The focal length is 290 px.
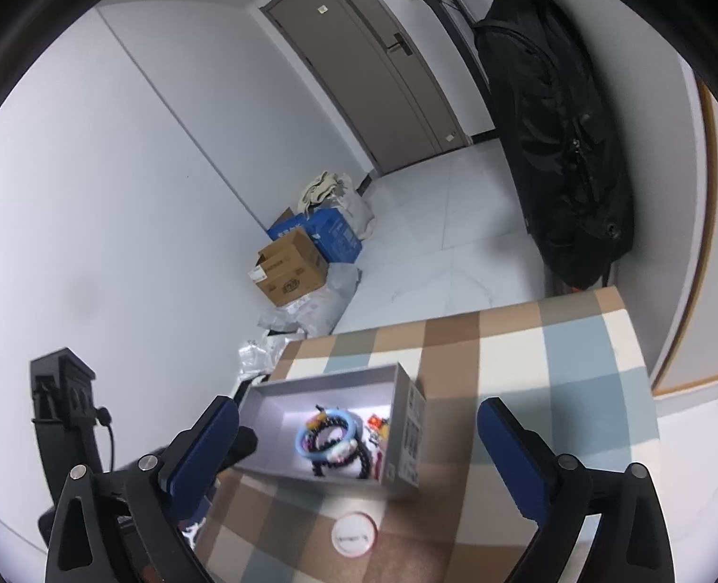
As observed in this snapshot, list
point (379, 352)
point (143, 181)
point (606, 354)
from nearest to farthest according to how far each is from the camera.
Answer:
point (606, 354) → point (379, 352) → point (143, 181)

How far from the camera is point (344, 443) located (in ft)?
0.72

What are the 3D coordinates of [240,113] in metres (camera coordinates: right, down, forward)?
(-0.666, -1.030, 1.345)

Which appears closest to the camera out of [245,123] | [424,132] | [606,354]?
[606,354]

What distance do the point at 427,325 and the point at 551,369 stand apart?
0.15 metres

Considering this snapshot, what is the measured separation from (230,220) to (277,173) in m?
0.48

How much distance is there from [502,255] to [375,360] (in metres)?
0.83

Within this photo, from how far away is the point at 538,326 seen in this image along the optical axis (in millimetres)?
233

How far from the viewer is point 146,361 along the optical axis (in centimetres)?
78.9

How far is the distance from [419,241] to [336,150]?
128.0 centimetres

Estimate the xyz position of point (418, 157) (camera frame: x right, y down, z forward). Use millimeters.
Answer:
(498, -1140, 2260)

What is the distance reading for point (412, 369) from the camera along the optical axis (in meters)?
0.28

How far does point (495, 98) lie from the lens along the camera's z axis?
35.6 cm

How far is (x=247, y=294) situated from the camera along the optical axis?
122.5 cm

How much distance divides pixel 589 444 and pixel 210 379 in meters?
1.15

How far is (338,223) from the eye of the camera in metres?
1.41

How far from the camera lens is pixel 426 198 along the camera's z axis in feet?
5.41

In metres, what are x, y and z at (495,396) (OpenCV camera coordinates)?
(0.114, 0.085, 0.212)

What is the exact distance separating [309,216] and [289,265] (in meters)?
0.36

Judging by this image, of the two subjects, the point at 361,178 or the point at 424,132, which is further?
the point at 361,178

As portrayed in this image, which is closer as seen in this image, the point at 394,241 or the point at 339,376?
the point at 339,376

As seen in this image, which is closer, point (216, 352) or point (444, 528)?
point (444, 528)

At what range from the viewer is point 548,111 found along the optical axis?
0.740 ft
